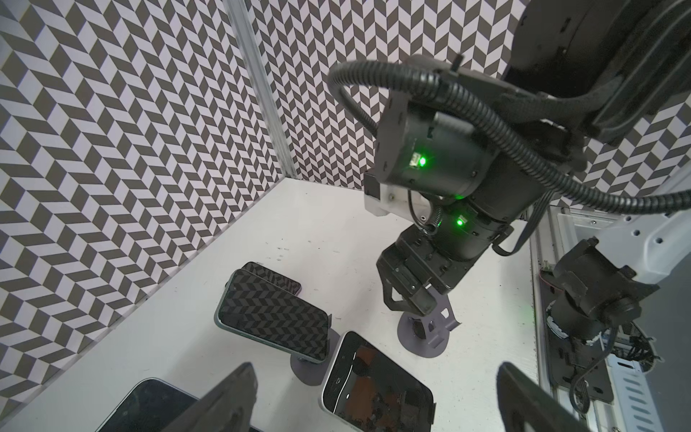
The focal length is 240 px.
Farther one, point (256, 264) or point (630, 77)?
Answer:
point (256, 264)
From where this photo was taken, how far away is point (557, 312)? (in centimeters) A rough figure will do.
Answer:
37
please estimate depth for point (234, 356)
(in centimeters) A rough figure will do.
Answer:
39
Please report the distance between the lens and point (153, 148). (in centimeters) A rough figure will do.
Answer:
47
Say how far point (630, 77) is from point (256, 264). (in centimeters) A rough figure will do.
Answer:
56
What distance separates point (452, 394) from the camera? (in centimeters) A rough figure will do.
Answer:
33
